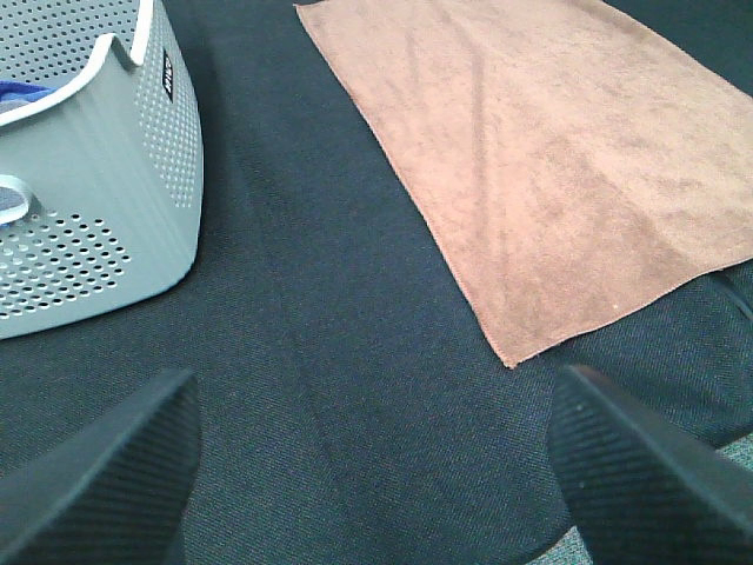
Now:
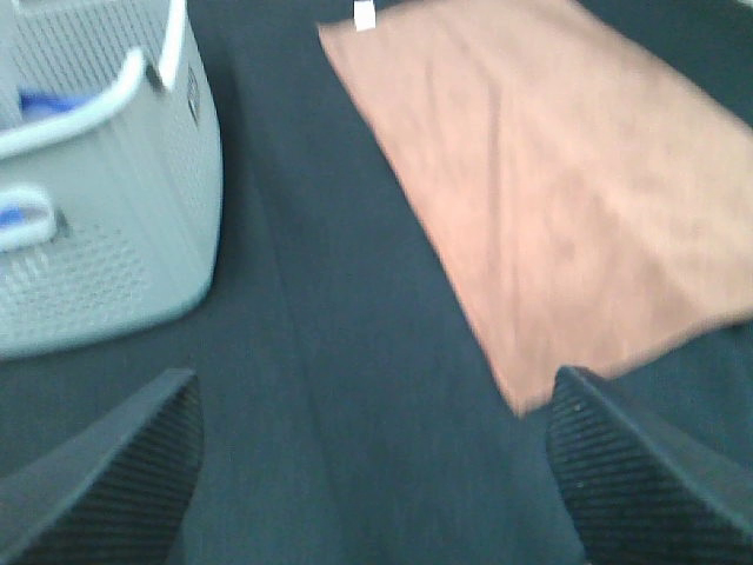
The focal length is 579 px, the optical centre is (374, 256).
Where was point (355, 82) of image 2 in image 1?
[336, 57]
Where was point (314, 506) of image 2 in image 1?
[309, 476]
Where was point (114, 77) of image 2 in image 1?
[87, 61]
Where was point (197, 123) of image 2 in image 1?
[172, 100]
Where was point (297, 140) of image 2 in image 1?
[279, 117]
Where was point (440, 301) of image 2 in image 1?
[429, 270]
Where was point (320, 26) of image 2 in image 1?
[299, 6]
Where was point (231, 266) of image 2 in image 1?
[216, 244]
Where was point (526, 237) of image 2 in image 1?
[514, 203]
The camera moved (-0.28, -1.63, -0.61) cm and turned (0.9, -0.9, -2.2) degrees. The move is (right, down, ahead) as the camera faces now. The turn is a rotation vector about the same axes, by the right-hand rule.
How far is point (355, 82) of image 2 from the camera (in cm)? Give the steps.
In image 1: (336, 57)
Lens distortion: small
Without the rotation = (336, 57) rotated by (-0.9, 0.9, 2.2) degrees = (353, 66)
Shift in y = 66 − 82 = -16 px
Pixels from centre = 66 − 256 = -190 px
Depth = (focal length × move down − pixels from centre × move ahead) / shift = (579 × (-1.63) − (-190) × (-0.61)) / (-16) = (-943.77 − 115.9) / (-16) = -1059.67 / (-16) = 66.2 cm
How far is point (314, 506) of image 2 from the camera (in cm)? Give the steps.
In image 1: (309, 476)
Lens distortion: small
Without the rotation = (309, 476) rotated by (-0.9, 0.9, 2.2) degrees = (309, 484)
Shift in y = 484 − 506 = -22 px
Pixels from centre = 484 − 256 = 228 px
Depth = (focal length × move down − pixels from centre × move ahead) / shift = (579 × (-1.63) − 228 × (-0.61)) / (-22) = (-943.77 − (-139.08)) / (-22) = -804.69 / (-22) = 36.6 cm
